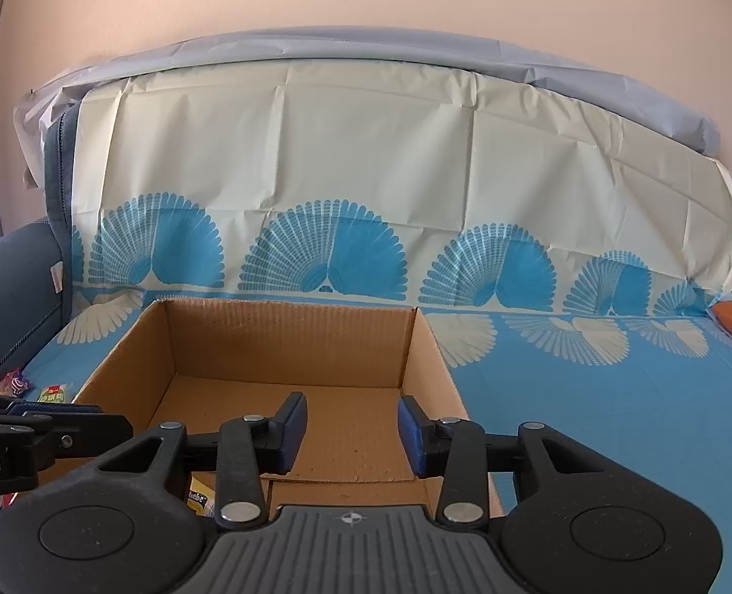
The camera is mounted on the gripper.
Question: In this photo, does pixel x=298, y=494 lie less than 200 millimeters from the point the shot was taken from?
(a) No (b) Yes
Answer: (a)

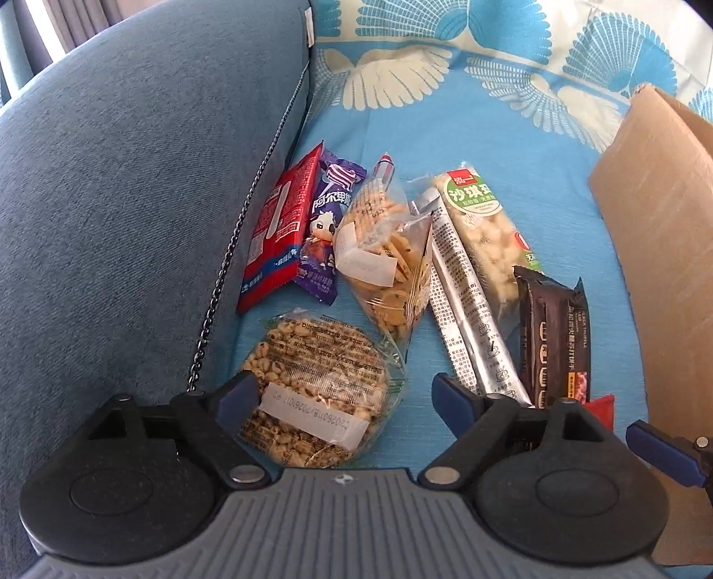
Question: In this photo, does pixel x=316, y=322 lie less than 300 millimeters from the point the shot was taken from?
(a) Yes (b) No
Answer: (a)

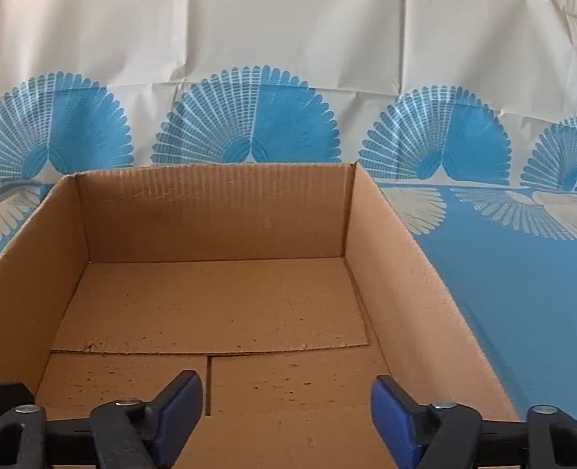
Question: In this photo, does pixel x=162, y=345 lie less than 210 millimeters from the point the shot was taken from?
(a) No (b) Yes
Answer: (a)

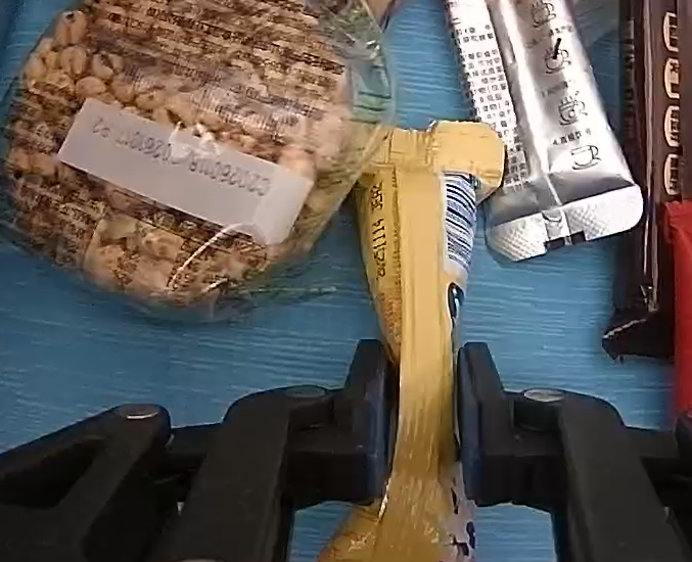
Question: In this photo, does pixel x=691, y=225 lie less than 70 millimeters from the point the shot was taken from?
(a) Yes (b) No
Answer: (b)

